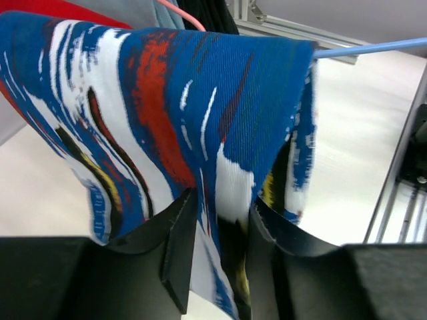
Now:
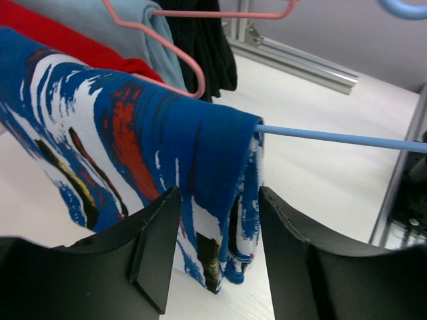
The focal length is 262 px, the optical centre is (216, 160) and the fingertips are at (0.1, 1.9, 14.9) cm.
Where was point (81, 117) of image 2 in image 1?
[104, 67]
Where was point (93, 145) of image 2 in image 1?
[112, 105]
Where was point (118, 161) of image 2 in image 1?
[136, 119]
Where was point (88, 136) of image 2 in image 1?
[108, 93]
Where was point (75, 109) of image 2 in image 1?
[98, 59]
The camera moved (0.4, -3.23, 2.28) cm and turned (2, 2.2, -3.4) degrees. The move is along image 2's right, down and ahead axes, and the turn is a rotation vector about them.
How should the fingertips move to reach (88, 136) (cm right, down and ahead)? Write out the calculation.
Same point in image 1: (108, 93)
Lens distortion: small
Without the rotation = (108, 93) rotated by (-2, -2.2, 3.4) degrees = (101, 95)
Disparity in y = 95 − 136 = -41 px
Pixels from centre = 95 − 160 = -65 px
Depth = (focal length × move down − pixels from centre × move ahead) ÷ disparity = (262 × (-3.23) − (-65) × 2.28) ÷ (-41) = (-846.26 − (-148.2)) ÷ (-41) = -698.06 ÷ (-41) = 17.0 cm
Right of the camera = (x − centre x) × depth ÷ focal length = (88 − 216) × 17.0 ÷ 262 = -8.3 cm
Down from the camera = (y − centre y) × depth ÷ focal length = (136 − 160) × 17.0 ÷ 262 = -1.6 cm
From the fingertips = (right, down, depth) − fingertips = (-8.3, -1.6, 17.0) − (0.1, 1.9, 14.9) = (-8.4, -3.5, 2.1) cm
Between the fingers? no
